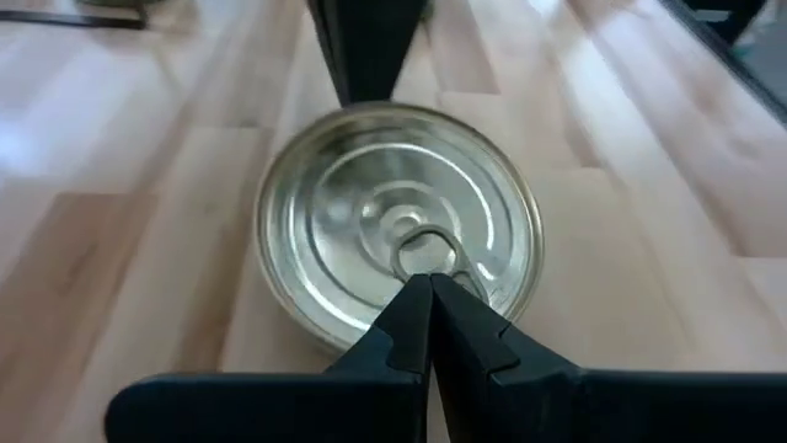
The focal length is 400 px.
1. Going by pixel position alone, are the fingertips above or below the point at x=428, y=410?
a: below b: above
b
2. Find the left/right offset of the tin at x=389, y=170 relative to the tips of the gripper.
Left 1.2 centimetres
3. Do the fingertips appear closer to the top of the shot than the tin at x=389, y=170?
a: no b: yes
a
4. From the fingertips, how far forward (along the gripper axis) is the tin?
1.8 centimetres
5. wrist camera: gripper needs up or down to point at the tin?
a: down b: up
b
